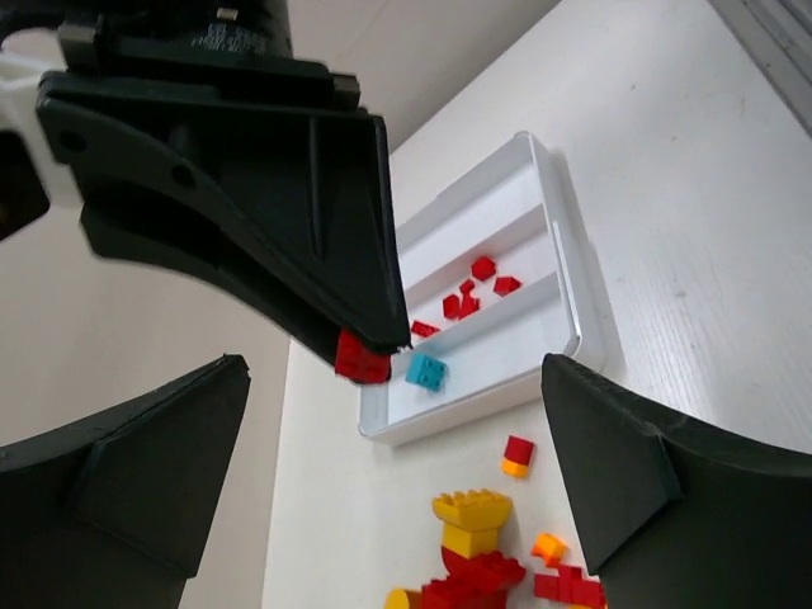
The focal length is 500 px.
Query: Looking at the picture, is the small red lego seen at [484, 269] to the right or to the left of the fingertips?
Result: Right
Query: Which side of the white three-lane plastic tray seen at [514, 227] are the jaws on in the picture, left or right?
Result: Left
